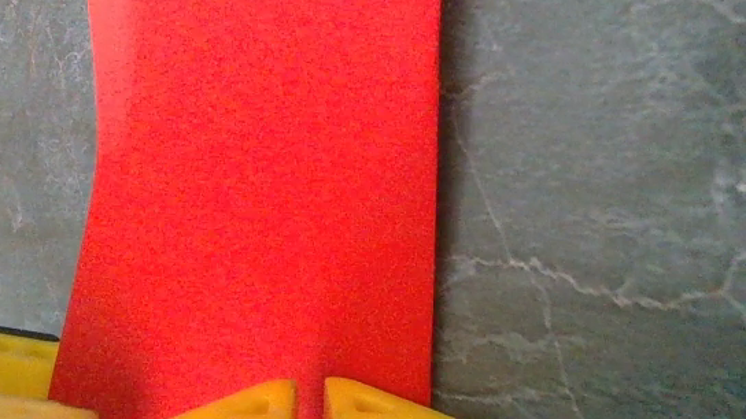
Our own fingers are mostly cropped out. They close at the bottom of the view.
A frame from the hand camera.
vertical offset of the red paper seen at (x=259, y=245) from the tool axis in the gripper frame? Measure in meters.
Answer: Up: 0.022 m.
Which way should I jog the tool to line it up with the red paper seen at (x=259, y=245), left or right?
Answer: Left.
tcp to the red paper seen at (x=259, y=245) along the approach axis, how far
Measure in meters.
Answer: Approximately 0.017 m.
